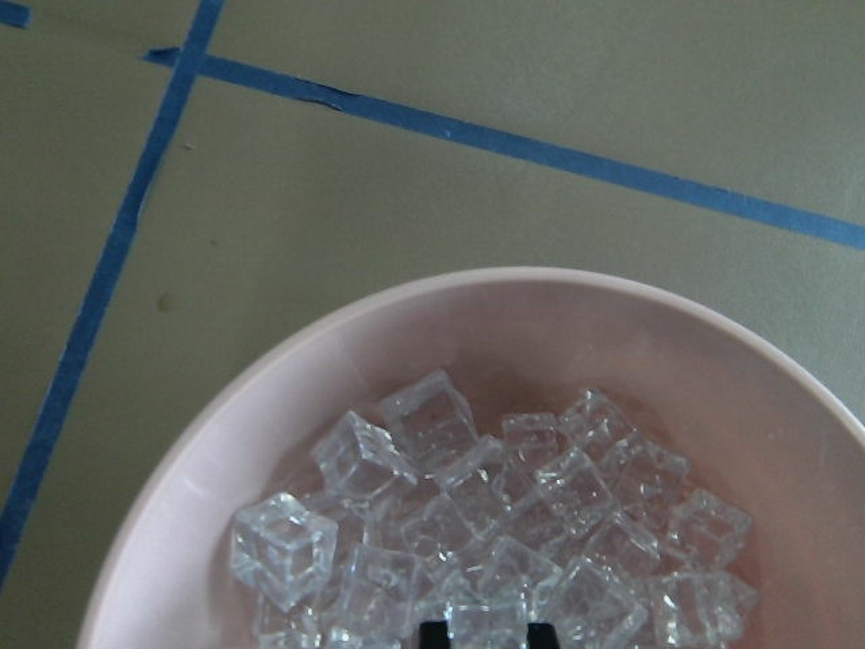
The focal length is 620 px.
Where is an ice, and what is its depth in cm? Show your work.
Position in the image: (284, 544)
Edges: (235, 521), (327, 577)
Apparent size = √((327 − 235)² + (577 − 521)²) = 108 px
Actual size ≈ 3.3 cm
Distance = focal length × actual size ÷ apparent size = 620 × 3.3 ÷ 108 = 18.9 cm
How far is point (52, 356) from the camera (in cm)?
24.2
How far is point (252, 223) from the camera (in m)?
0.254
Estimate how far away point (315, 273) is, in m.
0.252
